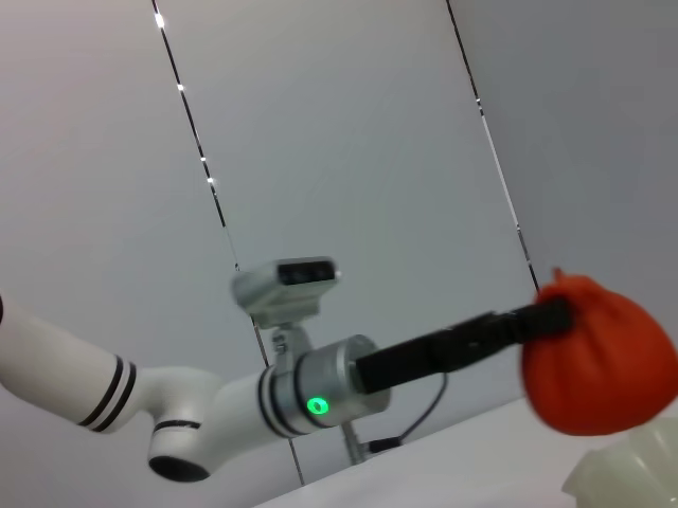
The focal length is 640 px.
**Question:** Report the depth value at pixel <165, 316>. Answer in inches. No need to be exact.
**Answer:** approximately 33 inches

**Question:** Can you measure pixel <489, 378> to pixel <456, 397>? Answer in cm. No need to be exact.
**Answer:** approximately 6 centimeters

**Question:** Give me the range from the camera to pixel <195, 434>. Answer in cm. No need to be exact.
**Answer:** approximately 51 centimeters

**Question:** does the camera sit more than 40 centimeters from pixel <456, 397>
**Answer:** yes

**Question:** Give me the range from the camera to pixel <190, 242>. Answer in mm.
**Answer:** approximately 843 millimeters

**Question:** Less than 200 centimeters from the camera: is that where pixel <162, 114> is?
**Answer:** yes

